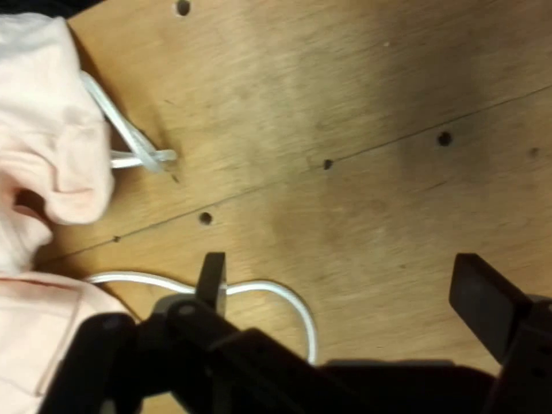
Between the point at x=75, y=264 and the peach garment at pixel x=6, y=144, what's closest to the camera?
The peach garment at pixel x=6, y=144
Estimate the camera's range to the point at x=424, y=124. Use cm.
25.2 centimetres
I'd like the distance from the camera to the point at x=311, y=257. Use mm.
283 millimetres
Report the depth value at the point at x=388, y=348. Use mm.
291 millimetres
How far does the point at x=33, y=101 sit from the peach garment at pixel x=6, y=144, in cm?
3.2 centimetres
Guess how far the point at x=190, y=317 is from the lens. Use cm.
11.0 centimetres
